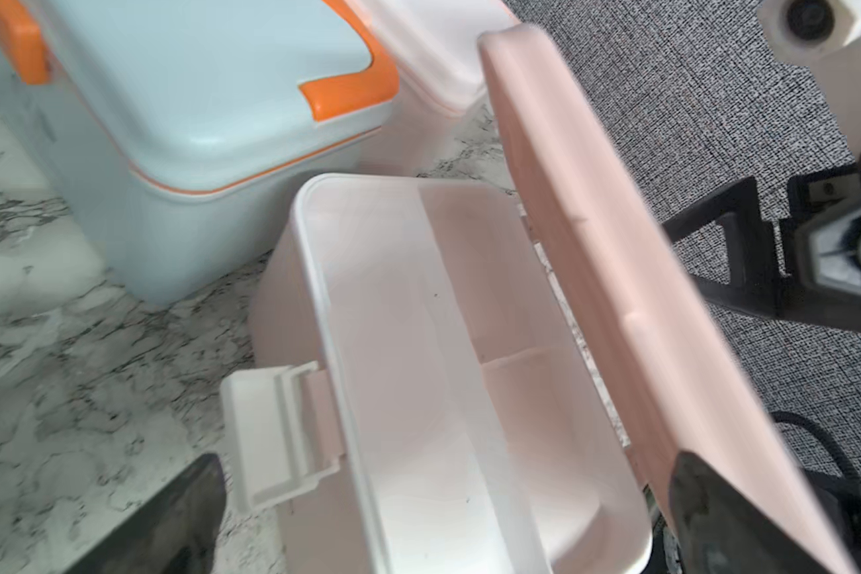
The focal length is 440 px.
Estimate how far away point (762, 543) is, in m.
0.068
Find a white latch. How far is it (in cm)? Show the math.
Location: (284, 450)
Opposite edges: (227, 443), (339, 430)
Span in pixels = sqrt((339 - 227)^2 + (443 - 430)^2) = 113 px
Real span: about 4.0 cm
Distance from the camera = focal length * real span / span in pixels = 440 * 4.0 / 113 = 15.6 cm
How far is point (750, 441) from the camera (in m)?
0.120
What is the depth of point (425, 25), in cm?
30.8
